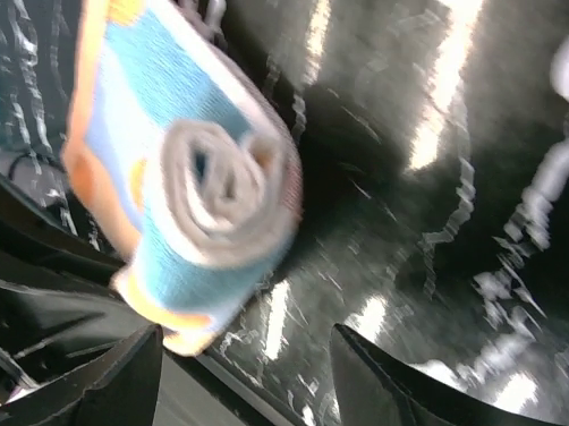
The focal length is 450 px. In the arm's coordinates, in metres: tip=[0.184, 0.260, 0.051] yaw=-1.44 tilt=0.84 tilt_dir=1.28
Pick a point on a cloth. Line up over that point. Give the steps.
Cloth: at (181, 160)
Going straight down, the gripper lands at: (321, 284)
Gap right in the picture ≈ -0.029 m
Gap up in the picture ≈ 0.052 m
Picture right, in the arm's axes = (cos(yaw), sin(yaw)) = (cos(-1.44), sin(-1.44)) = (0.130, -0.991)
Picture up, in the arm's axes = (-sin(yaw), cos(yaw)) = (0.991, 0.130)
Move = gap right × picture right + gap up × picture up = -0.029 × (0.130, -0.991) + 0.052 × (0.991, 0.130) = (0.048, 0.035) m
Goal = tip + move = (0.184, 0.260) + (0.048, 0.035) = (0.232, 0.295) m
Distance to move = √(0.048² + 0.035²) = 0.059 m
Lined up before moving (within 0.02 m)? 0.059 ≥ 0.02, so no
